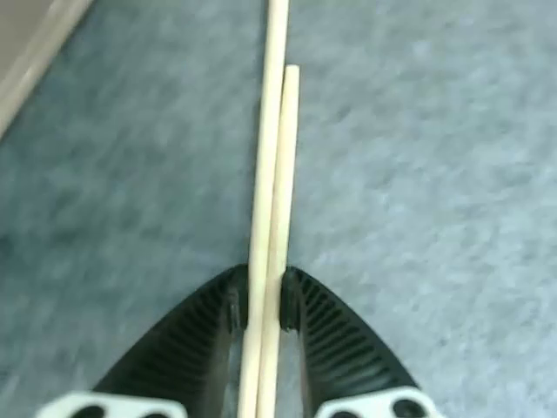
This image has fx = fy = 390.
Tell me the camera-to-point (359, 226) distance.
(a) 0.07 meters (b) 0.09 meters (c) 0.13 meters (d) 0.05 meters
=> (c) 0.13 meters
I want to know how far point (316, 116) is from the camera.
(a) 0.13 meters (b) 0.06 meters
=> (a) 0.13 meters
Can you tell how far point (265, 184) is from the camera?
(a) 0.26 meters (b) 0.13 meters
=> (b) 0.13 meters
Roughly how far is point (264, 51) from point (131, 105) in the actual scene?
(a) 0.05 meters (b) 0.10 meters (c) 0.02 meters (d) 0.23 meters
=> (a) 0.05 meters
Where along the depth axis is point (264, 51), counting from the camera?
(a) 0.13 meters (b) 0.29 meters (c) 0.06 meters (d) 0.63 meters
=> (a) 0.13 meters
